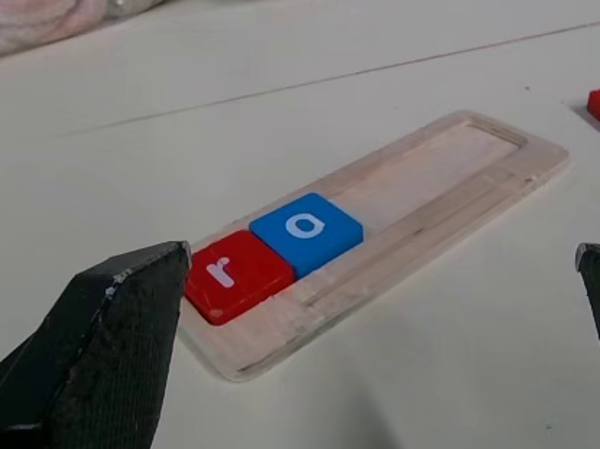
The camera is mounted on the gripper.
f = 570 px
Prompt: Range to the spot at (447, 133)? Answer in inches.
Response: About 10.6 in.

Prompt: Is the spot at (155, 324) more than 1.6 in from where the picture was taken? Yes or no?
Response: Yes.

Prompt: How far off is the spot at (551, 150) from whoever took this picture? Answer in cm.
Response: About 25.0 cm.

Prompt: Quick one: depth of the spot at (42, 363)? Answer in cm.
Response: About 6.4 cm.

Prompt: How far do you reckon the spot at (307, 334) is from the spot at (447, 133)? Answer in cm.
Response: About 13.8 cm.

